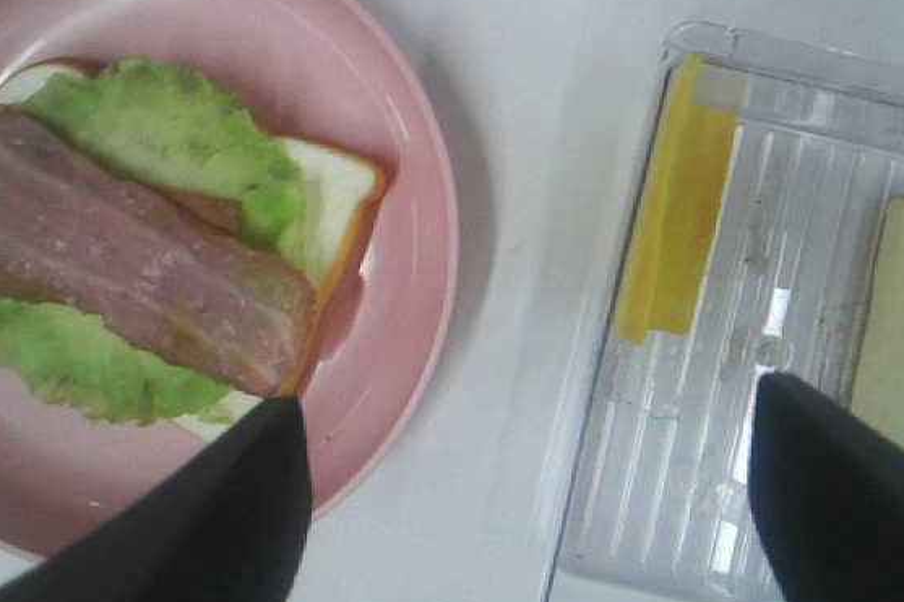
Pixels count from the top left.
Prompt: On which side, left or right, of the fingers is the cheese at (677, 219)?
Response: right

Prompt: How far forward must the end effector still travel before its fingertips draw level with the cheese at (677, 219)?
Response: roughly 6.2 inches

